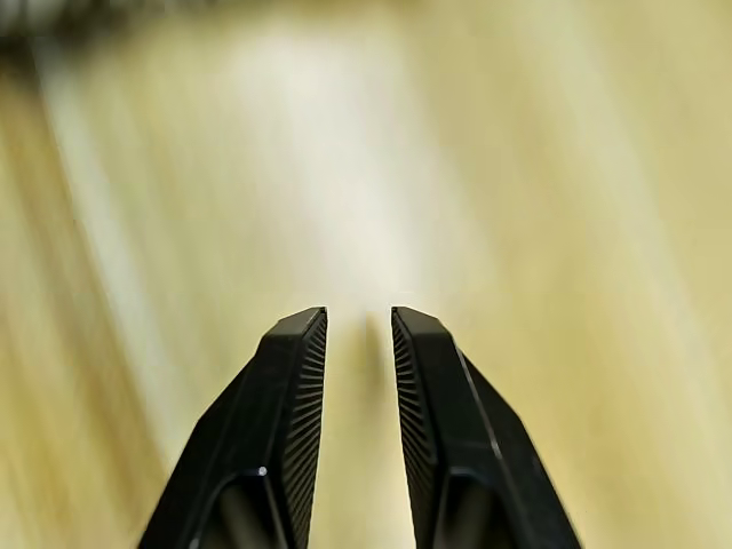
What's the distance to the spot at (312, 231) from the camera position? No need to be exact. Use a full sentence.
The z-distance from the camera to the spot at (312, 231) is 0.13m.
The spot at (281, 296) is how far from the spot at (550, 302)? No need to be exact. Use a full sentence.
The distance from the spot at (550, 302) to the spot at (281, 296) is 0.10m.
Measure the straight-line distance from the spot at (471, 20) to the spot at (312, 231). No need to be exact. Tell me briefly.
Straight-line distance, the spot at (471, 20) to the spot at (312, 231): 0.11m.
please estimate depth for the spot at (166, 160)
No need to be exact. Use a full sentence.
The depth at the spot at (166, 160) is 0.12m.
How far does the camera sit from the spot at (471, 20)? No need to be exact. Use a full sentence.
From the viewpoint of this photo, the spot at (471, 20) is 0.14m away.
